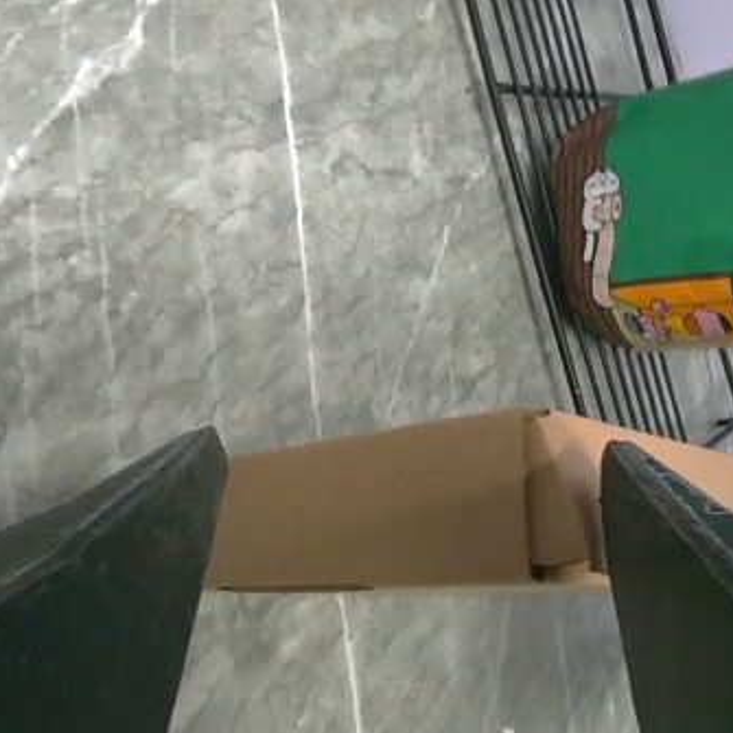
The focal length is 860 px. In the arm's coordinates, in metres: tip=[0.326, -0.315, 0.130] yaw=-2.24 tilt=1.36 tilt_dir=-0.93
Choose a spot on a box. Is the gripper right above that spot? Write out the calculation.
Box: pixel (480, 502)
Spot straight below the gripper: (74, 517)
Error right in the image ≈ 0.015 m
Error up in the image ≈ -0.007 m
Image right, in the arm's axes = (cos(yaw), sin(yaw)) = (cos(-2.24), sin(-2.24)) = (-0.620, -0.784)
Image up, in the arm's axes = (-sin(yaw), cos(yaw)) = (0.784, -0.620)
Move = error right × image right + error up × image up = 0.015 × (-0.620, -0.784) + (-0.007) × (0.784, -0.620) = (-0.015, -0.007) m
Target = tip + move = (0.326, -0.315) + (-0.015, -0.007) = (0.311, -0.322) m
Distance to move = √((-0.015)² + (-0.007)²) = 0.017 m
Lined up (within 0.02 m)? 0.017 < 0.02, so yes
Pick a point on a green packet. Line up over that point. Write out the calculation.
Green packet: pixel (690, 211)
Spot straight below the gripper: (74, 517)
Error right in the image ≈ 0.196 m
Error up in the image ≈ 0.144 m
Image right, in the arm's axes = (cos(yaw), sin(yaw)) = (cos(-2.24), sin(-2.24)) = (-0.620, -0.784)
Image up, in the arm's axes = (-sin(yaw), cos(yaw)) = (0.784, -0.620)
Move = error right × image right + error up × image up = 0.196 × (-0.620, -0.784) + 0.144 × (0.784, -0.620) = (-0.009, -0.243) m
Target = tip + move = (0.326, -0.315) + (-0.009, -0.243) = (0.317, -0.558) m
Distance to move = √((-0.009)² + (-0.243)²) = 0.243 m
Lined up already (within 0.02 m)? 0.243 ≥ 0.02, so no
